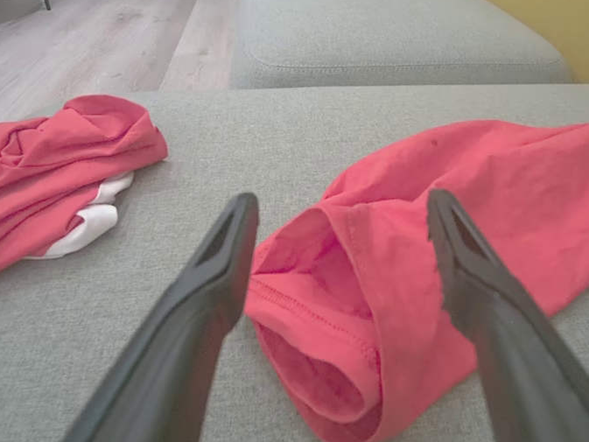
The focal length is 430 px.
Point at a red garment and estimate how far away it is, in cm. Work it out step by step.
Location: (523, 202)
Edges: (456, 123), (568, 303)
Size in pixels = sqrt((568 - 456)^2 + (303 - 123)^2) = 212 px
True size: about 14.4 cm
Distance = focal length * true size / size in pixels = 430 * 14.4 / 212 = 29.2 cm
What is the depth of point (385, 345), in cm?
16.3
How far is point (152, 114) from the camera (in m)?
0.412
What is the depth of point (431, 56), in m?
0.663
